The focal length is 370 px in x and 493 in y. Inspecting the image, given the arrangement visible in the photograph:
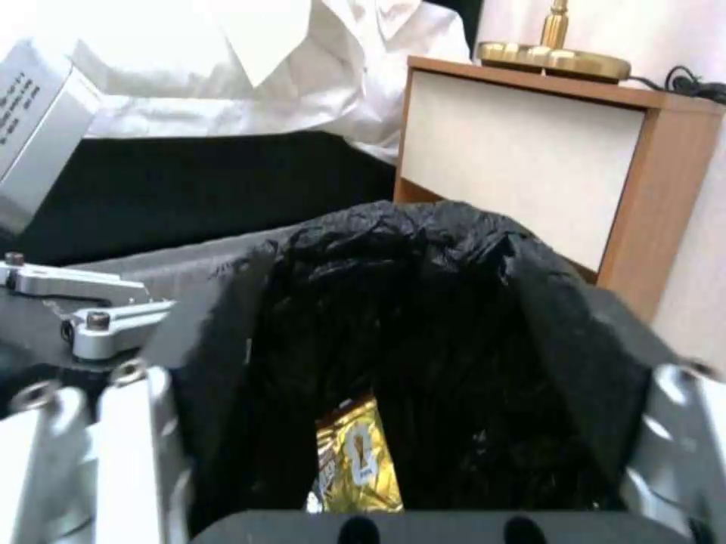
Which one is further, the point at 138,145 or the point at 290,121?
the point at 290,121

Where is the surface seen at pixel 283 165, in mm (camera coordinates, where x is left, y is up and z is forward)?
(139, 138, 635)

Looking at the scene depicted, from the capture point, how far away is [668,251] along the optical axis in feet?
1.934

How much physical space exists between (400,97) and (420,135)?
127mm

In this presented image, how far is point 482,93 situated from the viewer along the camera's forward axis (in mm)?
540

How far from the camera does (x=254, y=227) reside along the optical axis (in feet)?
2.125

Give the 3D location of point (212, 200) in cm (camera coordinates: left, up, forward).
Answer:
(24.1, 8.5, 58.2)

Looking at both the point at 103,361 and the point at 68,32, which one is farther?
the point at 68,32

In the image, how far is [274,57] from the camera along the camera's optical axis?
0.479 m

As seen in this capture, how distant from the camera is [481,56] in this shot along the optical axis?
0.590 m

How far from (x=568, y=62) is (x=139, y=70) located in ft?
1.828

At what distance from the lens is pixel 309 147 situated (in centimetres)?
65.5

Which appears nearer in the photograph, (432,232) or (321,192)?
(432,232)

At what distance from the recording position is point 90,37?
0.411 meters

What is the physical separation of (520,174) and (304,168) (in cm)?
36.3

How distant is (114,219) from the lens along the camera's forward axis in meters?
0.510

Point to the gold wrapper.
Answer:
(355, 465)

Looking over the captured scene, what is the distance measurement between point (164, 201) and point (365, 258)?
0.453 metres
